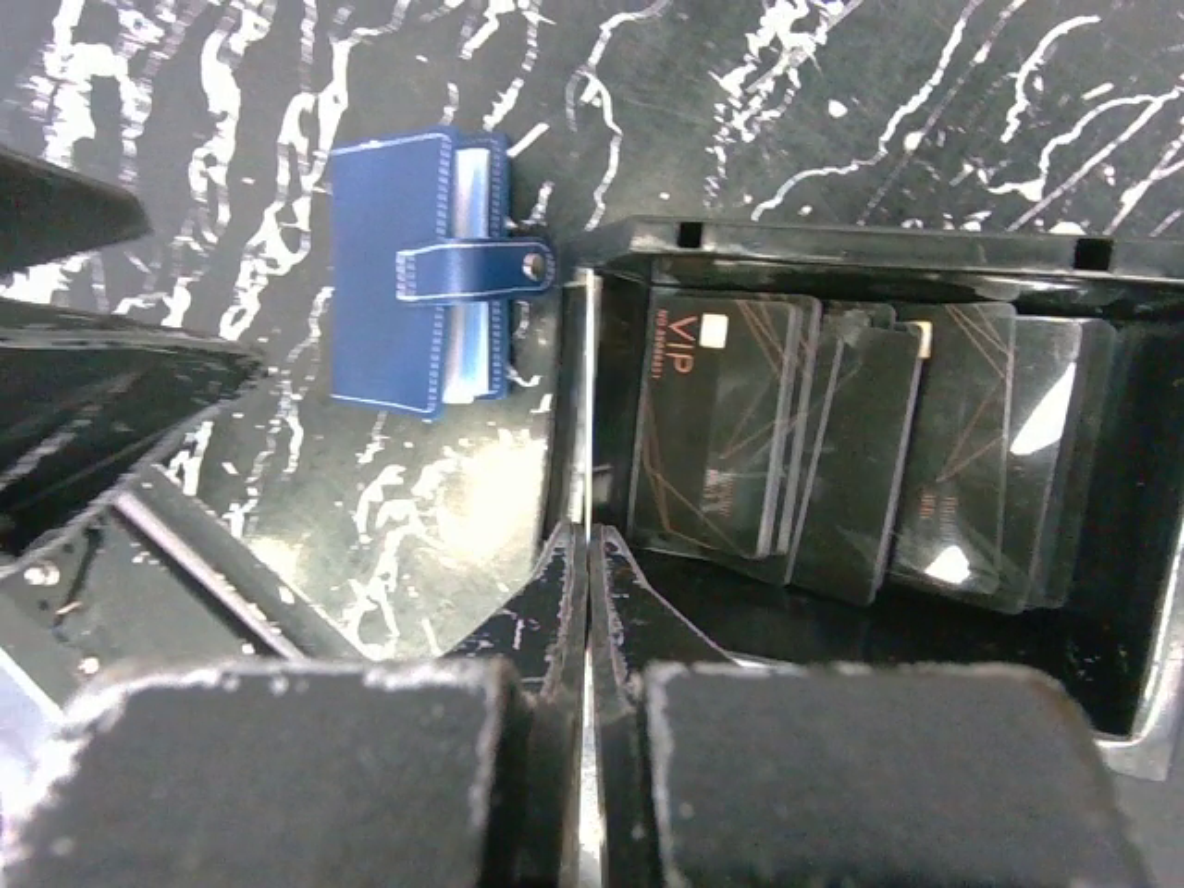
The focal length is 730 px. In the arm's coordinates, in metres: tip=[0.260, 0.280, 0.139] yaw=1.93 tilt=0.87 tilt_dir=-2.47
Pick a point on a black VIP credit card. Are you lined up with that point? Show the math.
Black VIP credit card: at (713, 411)
Where the gripper would land if lowered straight down: (708, 488)
Offset right in the picture ~ 0.002 m
Offset up in the picture ~ 0.028 m
Picture right, in the arm's axes = (cos(yaw), sin(yaw)) = (cos(1.93), sin(1.93)) = (-0.352, 0.936)
Picture up, in the arm's axes = (-sin(yaw), cos(yaw)) = (-0.936, -0.352)
Move = offset right * picture right + offset up * picture up = 0.002 * (-0.352, 0.936) + 0.028 * (-0.936, -0.352) = (-0.027, -0.008) m
New position = tip + move = (0.260, 0.280) + (-0.027, -0.008) = (0.233, 0.272) m
Distance to move = sqrt((-0.027)**2 + (-0.008)**2) = 0.028 m
Lined up (within 0.02 m)? 0.028 >= 0.02, so no
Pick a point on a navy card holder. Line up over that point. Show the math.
Navy card holder: at (430, 276)
Where the gripper would land if lowered straight down: (708, 488)
Offset right in the picture ~ -0.091 m
Offset up in the picture ~ 0.076 m
Picture right, in the arm's axes = (cos(yaw), sin(yaw)) = (cos(1.93), sin(1.93)) = (-0.352, 0.936)
Picture up, in the arm's axes = (-sin(yaw), cos(yaw)) = (-0.936, -0.352)
Move = offset right * picture right + offset up * picture up = -0.091 * (-0.352, 0.936) + 0.076 * (-0.936, -0.352) = (-0.039, -0.112) m
New position = tip + move = (0.260, 0.280) + (-0.039, -0.112) = (0.221, 0.168) m
Distance to move = sqrt((-0.039)**2 + (-0.112)**2) = 0.119 m
Lined up before moving (within 0.02 m)? 0.119 >= 0.02, so no
